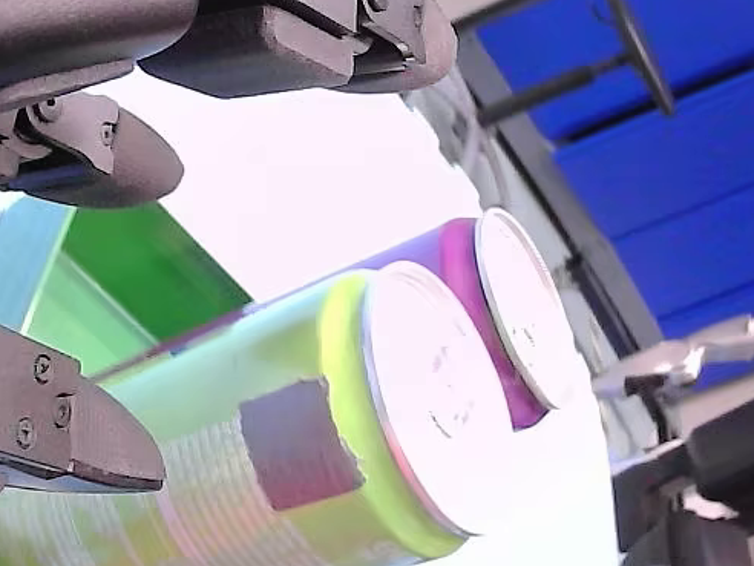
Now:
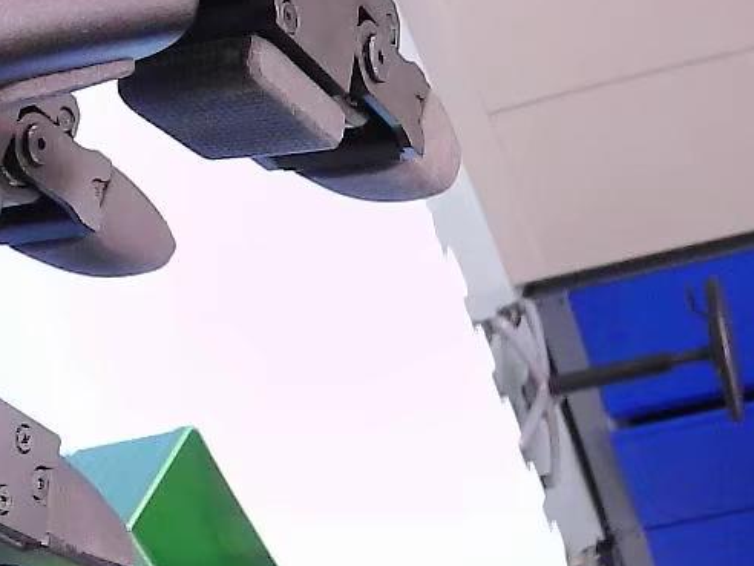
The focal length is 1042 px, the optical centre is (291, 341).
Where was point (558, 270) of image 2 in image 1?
[459, 10]
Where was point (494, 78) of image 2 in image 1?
out of view
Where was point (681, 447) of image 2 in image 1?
[624, 154]
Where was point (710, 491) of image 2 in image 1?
[664, 192]
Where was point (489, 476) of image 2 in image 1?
[412, 179]
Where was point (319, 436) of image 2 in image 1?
[232, 160]
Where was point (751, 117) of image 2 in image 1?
out of view
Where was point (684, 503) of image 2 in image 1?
[642, 209]
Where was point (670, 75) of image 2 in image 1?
out of view
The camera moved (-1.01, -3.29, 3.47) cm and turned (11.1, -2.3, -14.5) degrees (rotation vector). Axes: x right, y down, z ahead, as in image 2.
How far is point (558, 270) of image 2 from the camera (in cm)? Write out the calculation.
Same point in image 1: (459, 10)
Lens distortion: too large to triangulate
Depth by eye ≈ 270.9 cm
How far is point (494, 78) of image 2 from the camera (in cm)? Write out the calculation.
Same point in image 1: out of view, so can't triangulate
Depth by eye ≈ 244.6 cm
